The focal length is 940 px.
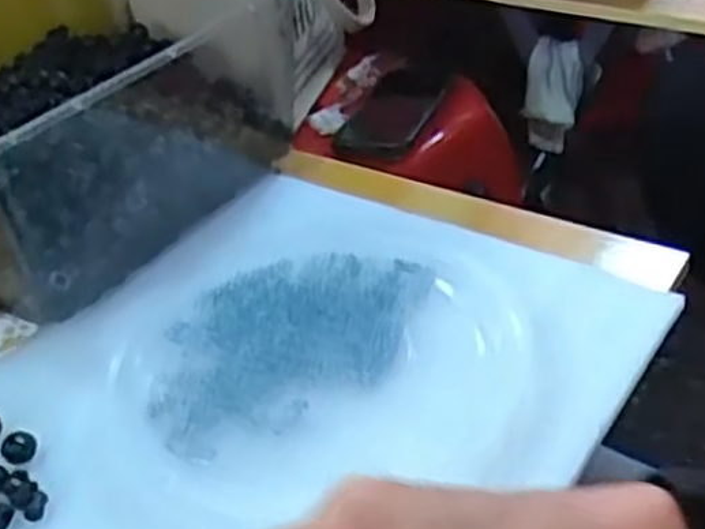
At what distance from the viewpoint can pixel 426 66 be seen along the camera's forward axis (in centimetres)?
109.0

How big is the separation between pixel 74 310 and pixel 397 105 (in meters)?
0.54

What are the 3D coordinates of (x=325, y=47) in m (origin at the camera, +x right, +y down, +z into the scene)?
(-0.028, -0.226, 0.965)

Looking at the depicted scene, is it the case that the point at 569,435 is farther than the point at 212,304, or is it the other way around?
the point at 212,304

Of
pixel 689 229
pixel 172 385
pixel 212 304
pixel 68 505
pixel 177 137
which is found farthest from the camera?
pixel 689 229

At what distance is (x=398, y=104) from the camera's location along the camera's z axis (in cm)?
107.4

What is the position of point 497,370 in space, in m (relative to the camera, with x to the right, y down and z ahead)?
(0.087, 0.064, 0.564)

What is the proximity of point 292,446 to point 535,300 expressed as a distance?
0.19m

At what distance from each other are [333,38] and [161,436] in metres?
0.55

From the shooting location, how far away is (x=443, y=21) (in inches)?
40.66

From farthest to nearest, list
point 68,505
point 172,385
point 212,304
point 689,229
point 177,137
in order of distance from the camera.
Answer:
point 689,229, point 177,137, point 212,304, point 172,385, point 68,505

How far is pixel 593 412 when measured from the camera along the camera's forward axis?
0.54m

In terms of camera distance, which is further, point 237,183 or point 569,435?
point 237,183

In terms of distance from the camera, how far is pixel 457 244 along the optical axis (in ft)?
2.16

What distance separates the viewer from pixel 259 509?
19.70 inches

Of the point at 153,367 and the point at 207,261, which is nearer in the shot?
the point at 153,367

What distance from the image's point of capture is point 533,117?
114.2 cm

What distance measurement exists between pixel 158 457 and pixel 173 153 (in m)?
0.25

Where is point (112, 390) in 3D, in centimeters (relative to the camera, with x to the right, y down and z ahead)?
(-14.5, 7.6, 57.8)

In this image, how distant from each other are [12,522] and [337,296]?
236 mm

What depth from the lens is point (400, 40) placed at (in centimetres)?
105.6

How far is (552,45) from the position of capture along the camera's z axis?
1.11 m
